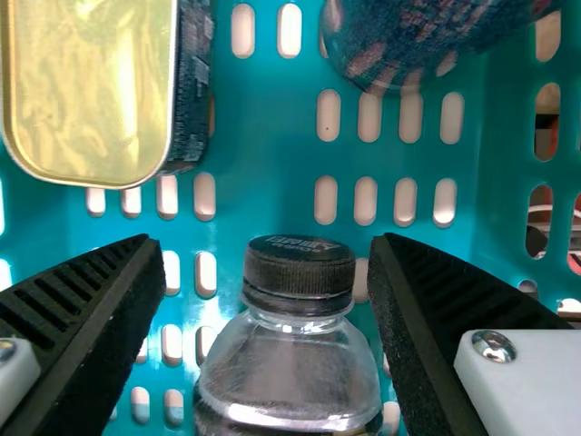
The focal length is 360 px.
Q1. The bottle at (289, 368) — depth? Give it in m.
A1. 0.113m

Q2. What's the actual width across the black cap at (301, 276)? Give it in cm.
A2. 3.8cm

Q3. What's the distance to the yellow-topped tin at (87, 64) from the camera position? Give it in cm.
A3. 10.8cm

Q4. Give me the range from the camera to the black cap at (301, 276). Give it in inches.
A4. 4.4in

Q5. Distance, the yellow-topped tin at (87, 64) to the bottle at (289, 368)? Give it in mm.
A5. 114mm

